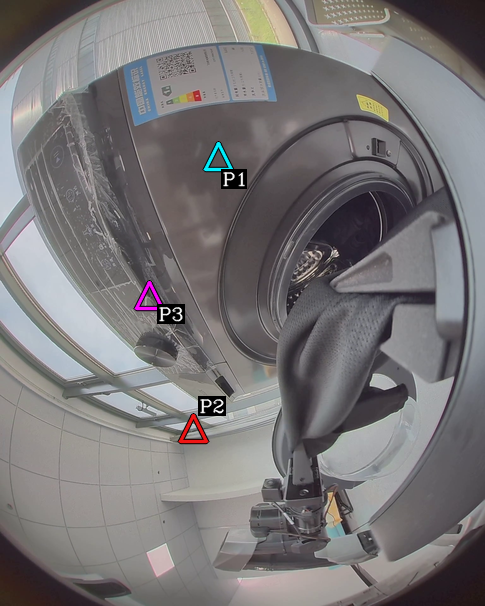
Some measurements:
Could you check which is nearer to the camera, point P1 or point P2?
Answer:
point P1
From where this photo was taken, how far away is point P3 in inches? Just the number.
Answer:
5.7
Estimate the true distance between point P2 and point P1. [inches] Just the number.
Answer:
155.8
